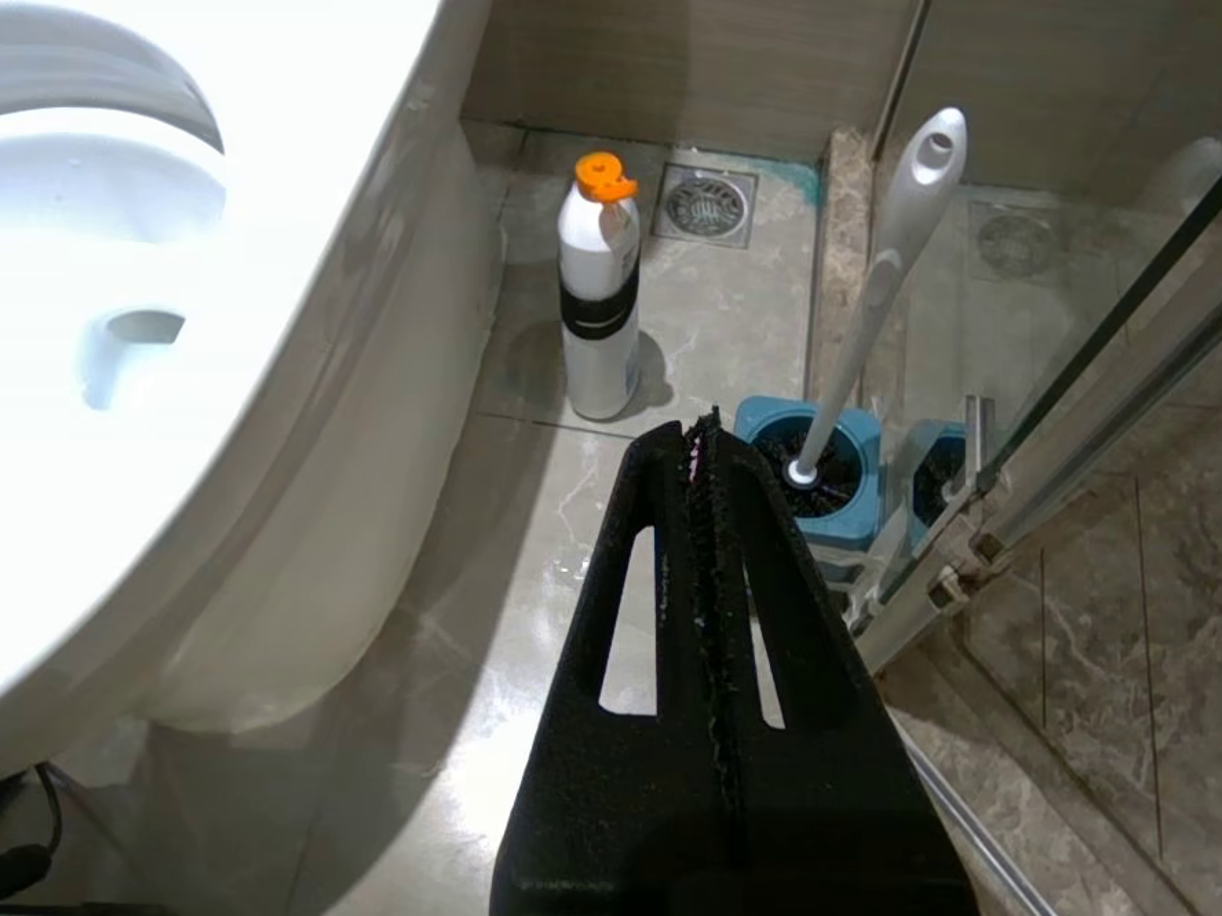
A helper must lay a rope straight from the camera to one object. Which requires the longest rope, the cleaner or the floor drain?
a. the cleaner
b. the floor drain
b. the floor drain
A gripper starting at the camera moves straight at a fixed speed. Which of the floor drain or the cleaner takes more time to reach?
a. the floor drain
b. the cleaner
a. the floor drain
